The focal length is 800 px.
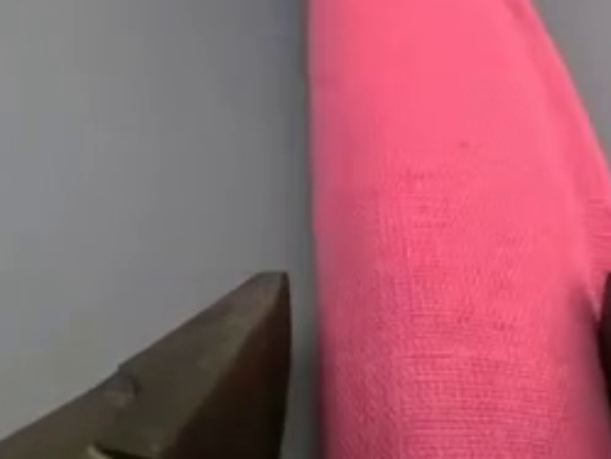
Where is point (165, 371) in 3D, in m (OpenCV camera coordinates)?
(-0.013, 0.013, 0.078)

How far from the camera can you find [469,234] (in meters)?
0.11

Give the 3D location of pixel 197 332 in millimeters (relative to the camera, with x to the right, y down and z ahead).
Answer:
(-11, 11, 86)

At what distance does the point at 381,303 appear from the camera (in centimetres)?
10.7

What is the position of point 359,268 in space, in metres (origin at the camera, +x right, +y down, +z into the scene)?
(0.008, 0.005, 0.111)

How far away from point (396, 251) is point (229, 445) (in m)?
0.04

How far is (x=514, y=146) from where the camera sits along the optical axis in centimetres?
12.1

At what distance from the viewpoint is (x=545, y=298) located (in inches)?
4.21

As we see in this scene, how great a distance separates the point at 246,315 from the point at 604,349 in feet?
0.15

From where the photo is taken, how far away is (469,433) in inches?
3.77

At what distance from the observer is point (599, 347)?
4.07 inches

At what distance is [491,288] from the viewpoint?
10.6 centimetres

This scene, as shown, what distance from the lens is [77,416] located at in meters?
0.07

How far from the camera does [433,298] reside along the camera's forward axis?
0.10m
